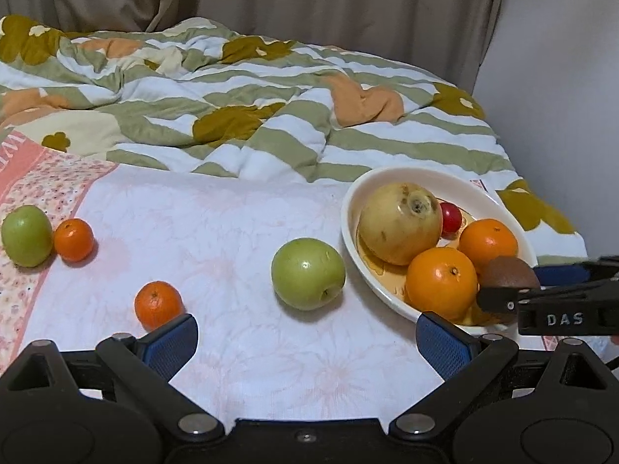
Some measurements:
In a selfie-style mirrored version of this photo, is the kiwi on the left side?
yes

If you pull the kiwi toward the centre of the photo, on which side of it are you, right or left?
left

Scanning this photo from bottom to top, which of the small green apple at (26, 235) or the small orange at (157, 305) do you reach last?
the small green apple

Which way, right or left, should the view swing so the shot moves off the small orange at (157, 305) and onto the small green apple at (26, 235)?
left

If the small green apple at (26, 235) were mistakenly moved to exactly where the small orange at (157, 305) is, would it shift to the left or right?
right

